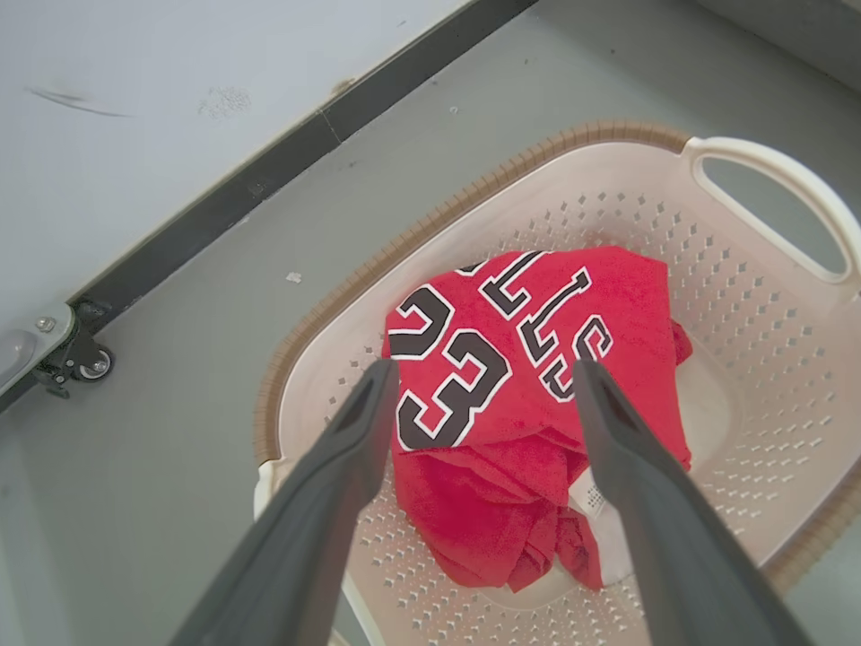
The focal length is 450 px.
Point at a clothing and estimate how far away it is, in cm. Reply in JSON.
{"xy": [493, 328], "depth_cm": 24.9}
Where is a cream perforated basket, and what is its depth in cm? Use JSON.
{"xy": [801, 375], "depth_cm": 24.5}
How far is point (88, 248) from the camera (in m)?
0.405
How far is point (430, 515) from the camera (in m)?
0.284
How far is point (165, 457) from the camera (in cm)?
40.0
